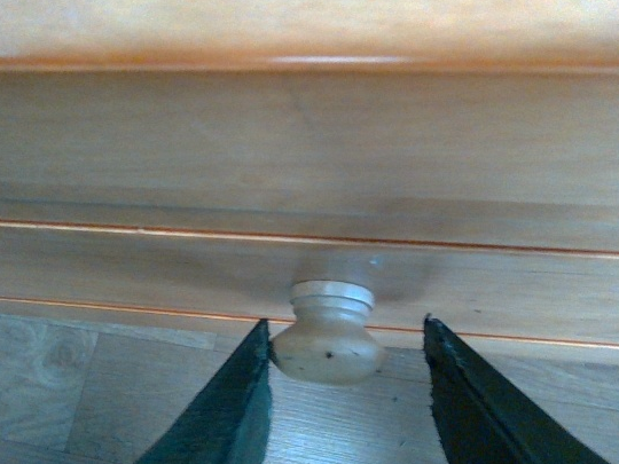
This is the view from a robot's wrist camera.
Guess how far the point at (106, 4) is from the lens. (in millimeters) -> 63 millimeters.
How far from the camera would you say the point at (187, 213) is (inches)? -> 2.9 inches.
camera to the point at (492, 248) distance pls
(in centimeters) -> 7.6 centimeters.
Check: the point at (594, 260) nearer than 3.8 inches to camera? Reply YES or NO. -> YES.
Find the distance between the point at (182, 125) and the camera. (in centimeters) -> 6.6 centimeters.
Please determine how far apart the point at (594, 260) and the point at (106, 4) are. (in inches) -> 3.3 inches.
